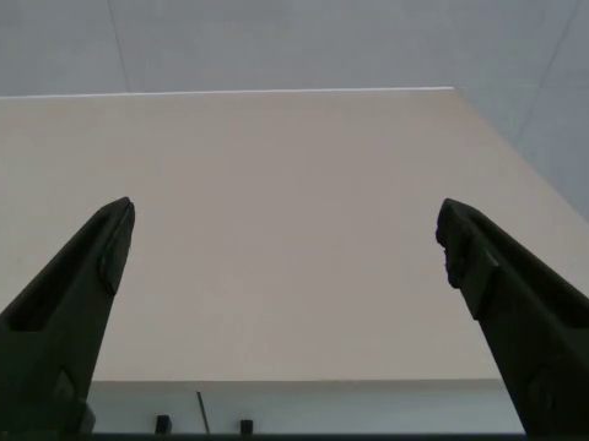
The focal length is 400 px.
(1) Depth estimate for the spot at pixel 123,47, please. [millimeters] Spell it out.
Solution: seven hundred two millimetres
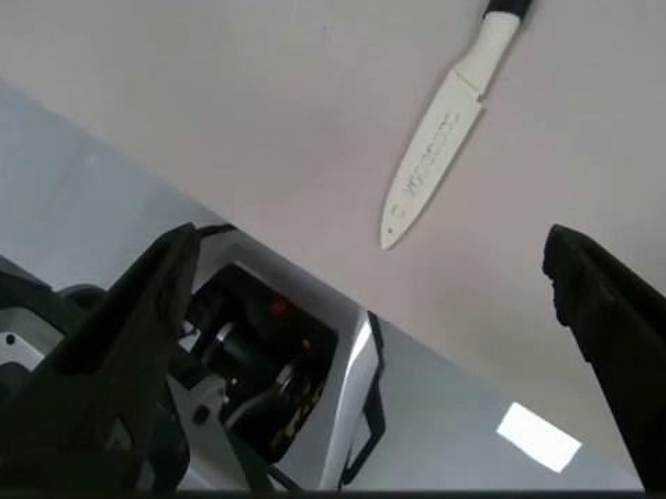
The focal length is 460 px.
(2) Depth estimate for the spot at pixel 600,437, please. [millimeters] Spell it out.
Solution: two hundred fifty-three millimetres
